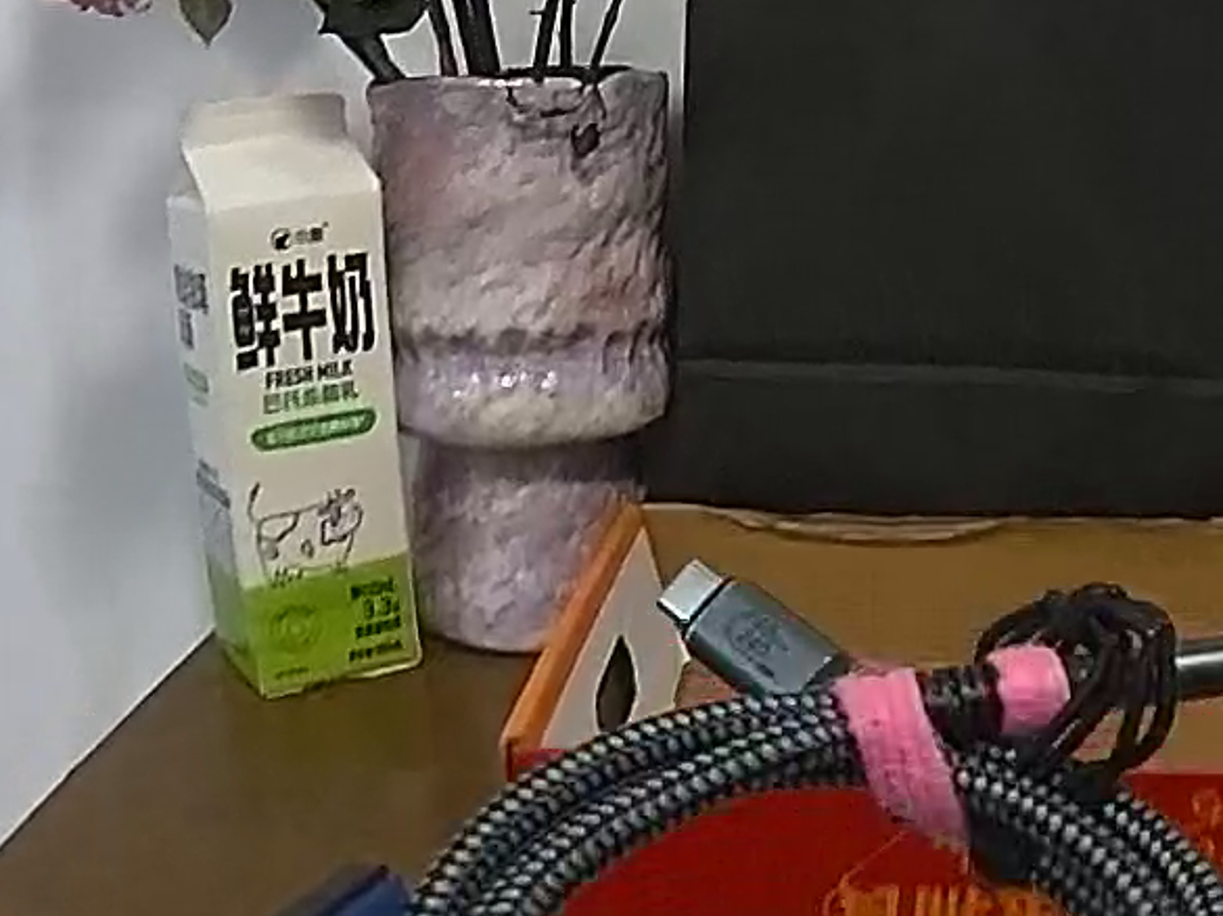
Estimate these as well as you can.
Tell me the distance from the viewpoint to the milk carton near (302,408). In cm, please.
58.0 cm, roughly.
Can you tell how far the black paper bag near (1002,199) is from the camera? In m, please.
The depth is 0.596 m.
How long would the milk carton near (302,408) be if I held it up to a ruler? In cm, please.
It's about 23.7 cm long.
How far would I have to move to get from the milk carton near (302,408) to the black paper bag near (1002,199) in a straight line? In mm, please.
Around 283 mm.
